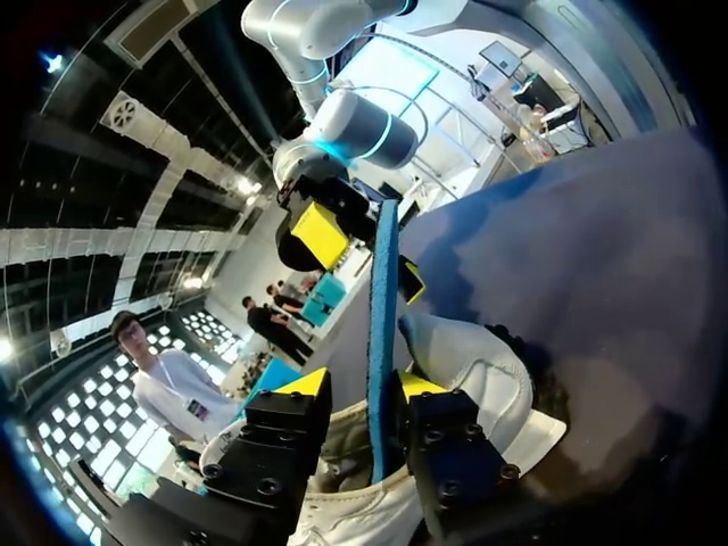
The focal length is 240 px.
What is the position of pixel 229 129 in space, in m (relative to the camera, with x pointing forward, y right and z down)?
(3.933, -2.922, -3.285)

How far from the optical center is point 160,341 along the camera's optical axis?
5260 millimetres

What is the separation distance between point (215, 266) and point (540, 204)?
776.3cm

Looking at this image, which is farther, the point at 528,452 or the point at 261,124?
the point at 261,124

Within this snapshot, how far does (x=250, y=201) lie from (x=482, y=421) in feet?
23.97

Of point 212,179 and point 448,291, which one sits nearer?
point 448,291

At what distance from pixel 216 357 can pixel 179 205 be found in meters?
4.70

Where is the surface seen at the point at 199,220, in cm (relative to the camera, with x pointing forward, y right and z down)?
(514.1, -427.0, -153.8)

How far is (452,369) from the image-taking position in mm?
95

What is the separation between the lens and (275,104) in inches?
167.40

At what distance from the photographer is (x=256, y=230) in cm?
653.2

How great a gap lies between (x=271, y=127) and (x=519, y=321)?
6302mm

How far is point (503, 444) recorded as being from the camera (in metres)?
0.09

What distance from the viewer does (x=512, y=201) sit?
31.3 centimetres

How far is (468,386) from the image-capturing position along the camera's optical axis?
92 millimetres

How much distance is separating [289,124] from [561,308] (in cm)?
706.1

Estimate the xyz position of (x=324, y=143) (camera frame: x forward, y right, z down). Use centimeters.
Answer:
(32.7, -5.8, -20.8)

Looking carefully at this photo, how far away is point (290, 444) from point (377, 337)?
0.05 metres

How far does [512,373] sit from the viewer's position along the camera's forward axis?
3.80 inches

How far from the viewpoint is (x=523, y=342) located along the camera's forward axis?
165 mm

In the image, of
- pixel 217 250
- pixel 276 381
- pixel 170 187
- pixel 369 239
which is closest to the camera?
pixel 369 239

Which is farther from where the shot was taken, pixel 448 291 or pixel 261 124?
pixel 261 124

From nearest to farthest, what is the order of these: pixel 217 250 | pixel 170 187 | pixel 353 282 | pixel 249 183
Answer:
pixel 353 282, pixel 170 187, pixel 249 183, pixel 217 250
